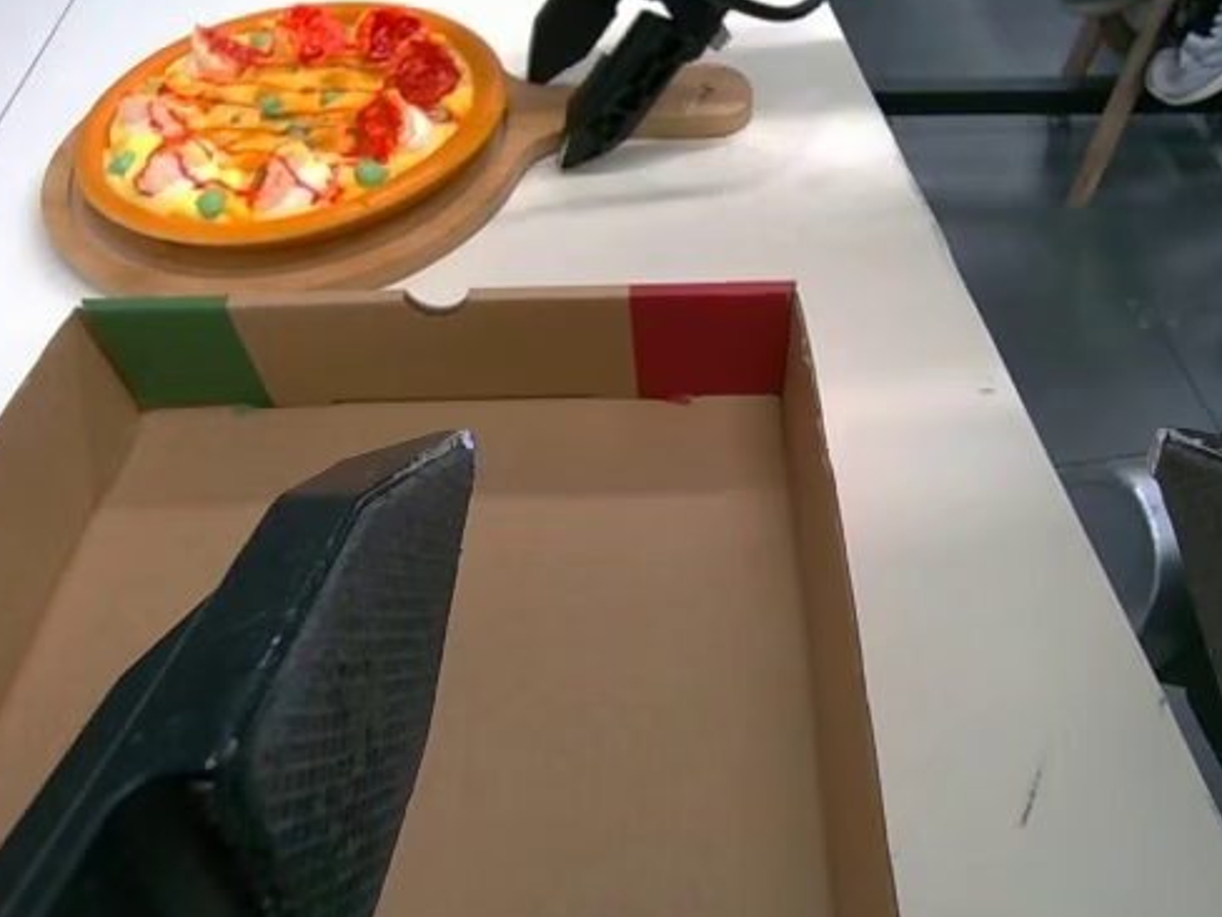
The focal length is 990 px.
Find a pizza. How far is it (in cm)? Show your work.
Position in the image: (306, 119)
Edge pixels: (77, 173), (502, 75)
Span in the image = √((502 − 77)² + (173 − 75)²) = 436 px
Physical span ≈ 16.5 cm
Depth = focal length × physical span / span in the image = 990 × 16.5 / 436 = 37.5 cm
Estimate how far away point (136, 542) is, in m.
0.287
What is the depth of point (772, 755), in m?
0.245
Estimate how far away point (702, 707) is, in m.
0.253
